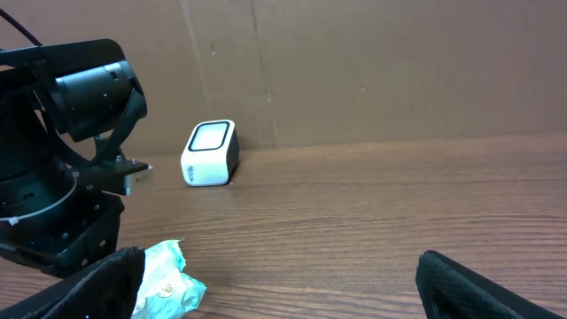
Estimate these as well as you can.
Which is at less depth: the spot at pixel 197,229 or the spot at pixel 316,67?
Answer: the spot at pixel 197,229
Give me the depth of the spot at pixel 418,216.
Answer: 37.7 cm
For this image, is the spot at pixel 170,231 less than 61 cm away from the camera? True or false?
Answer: true
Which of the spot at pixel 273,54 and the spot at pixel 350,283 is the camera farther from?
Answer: the spot at pixel 273,54
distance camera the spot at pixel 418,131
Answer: 57.6 cm
